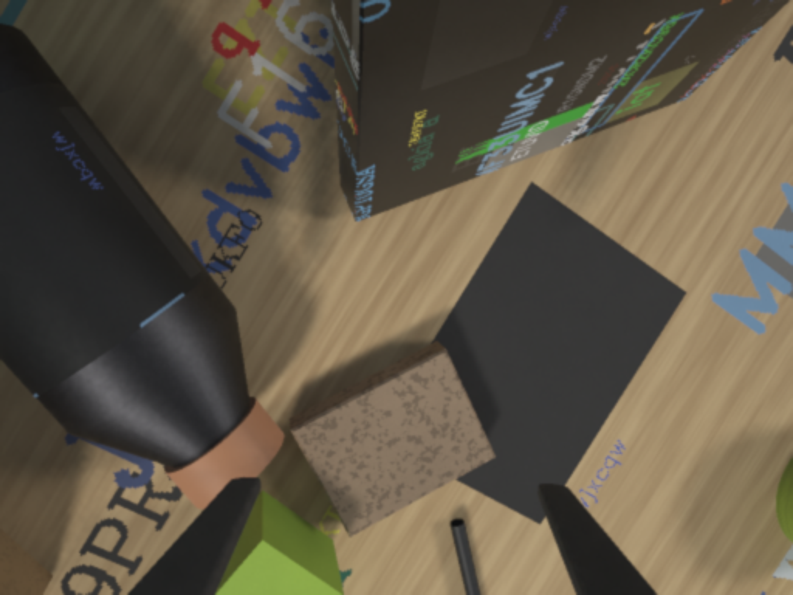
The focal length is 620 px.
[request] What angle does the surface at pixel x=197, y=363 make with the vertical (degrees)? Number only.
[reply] 46
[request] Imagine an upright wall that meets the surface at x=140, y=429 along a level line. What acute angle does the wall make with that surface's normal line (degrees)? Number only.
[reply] 32
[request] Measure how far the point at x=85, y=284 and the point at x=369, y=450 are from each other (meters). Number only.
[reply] 0.10
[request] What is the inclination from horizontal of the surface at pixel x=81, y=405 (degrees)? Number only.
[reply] 27
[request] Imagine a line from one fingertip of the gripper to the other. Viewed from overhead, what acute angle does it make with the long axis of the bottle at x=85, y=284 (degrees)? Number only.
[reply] 55
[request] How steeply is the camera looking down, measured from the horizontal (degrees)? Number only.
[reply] 75
